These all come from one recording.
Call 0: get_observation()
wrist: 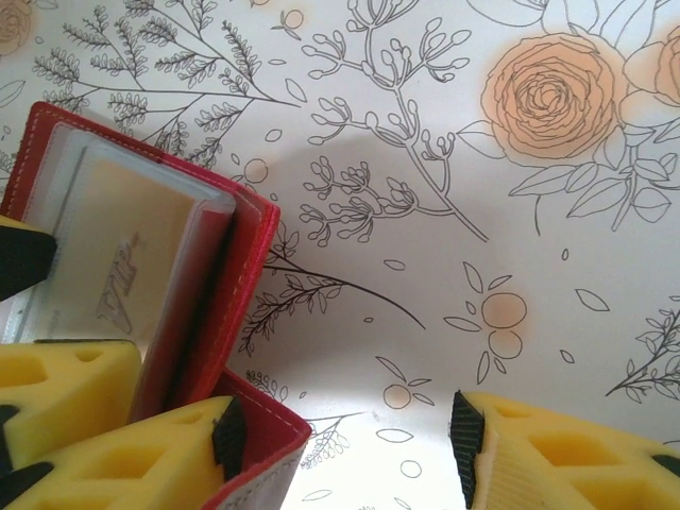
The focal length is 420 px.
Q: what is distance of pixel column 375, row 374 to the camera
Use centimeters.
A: 13.3
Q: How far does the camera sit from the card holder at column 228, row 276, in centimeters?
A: 11.3
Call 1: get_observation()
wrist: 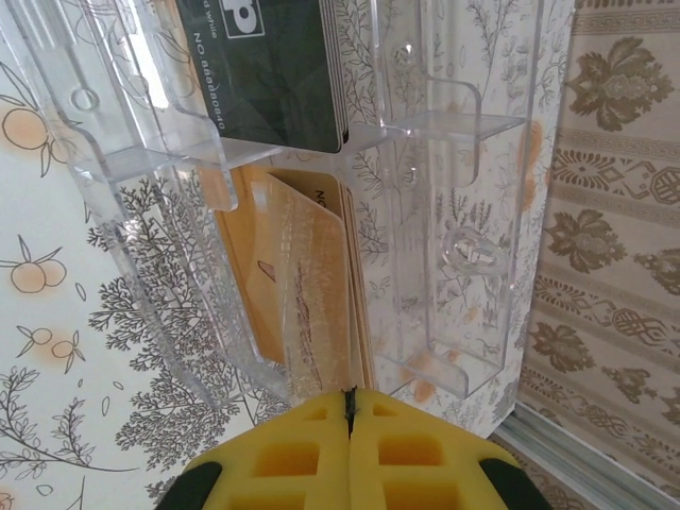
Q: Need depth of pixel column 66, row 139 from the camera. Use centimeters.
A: 12.9
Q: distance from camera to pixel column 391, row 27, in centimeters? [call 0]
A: 13.6
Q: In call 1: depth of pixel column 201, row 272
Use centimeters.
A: 17.5
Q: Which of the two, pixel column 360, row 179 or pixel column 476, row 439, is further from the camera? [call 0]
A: pixel column 360, row 179
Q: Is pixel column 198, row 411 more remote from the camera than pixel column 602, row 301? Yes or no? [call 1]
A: No
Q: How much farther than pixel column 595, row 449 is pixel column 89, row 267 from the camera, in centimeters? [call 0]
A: 7.0
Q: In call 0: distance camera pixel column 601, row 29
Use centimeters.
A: 12.0
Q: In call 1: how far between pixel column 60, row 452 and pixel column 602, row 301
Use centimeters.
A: 44.4
